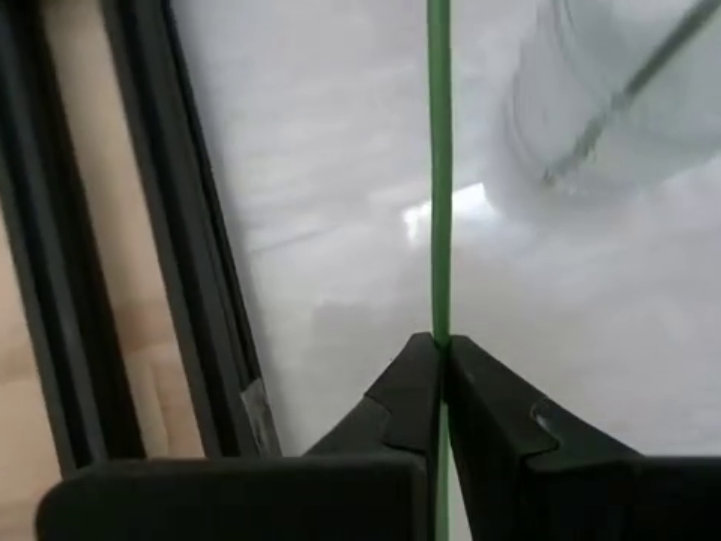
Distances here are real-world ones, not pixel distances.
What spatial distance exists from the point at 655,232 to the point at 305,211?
0.138 metres

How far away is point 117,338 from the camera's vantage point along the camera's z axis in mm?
200

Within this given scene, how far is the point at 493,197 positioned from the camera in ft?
0.618

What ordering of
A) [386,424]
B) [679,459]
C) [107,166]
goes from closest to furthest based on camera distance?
[679,459]
[386,424]
[107,166]

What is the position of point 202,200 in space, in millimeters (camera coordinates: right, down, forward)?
(-59, -26, 189)

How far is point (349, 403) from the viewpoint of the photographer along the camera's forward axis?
195 mm

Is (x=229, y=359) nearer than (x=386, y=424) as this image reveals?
No

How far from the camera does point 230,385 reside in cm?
18.5

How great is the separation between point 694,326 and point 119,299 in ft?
0.743

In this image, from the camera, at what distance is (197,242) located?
0.188m

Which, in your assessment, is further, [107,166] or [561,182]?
[107,166]

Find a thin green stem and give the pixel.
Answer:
(439, 179)

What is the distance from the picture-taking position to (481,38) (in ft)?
0.625

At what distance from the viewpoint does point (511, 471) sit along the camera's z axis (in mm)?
61

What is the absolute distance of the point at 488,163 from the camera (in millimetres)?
189

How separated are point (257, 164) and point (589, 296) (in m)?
0.143

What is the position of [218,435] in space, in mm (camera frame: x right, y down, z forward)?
(-52, 61, 183)

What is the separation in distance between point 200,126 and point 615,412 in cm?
19.6
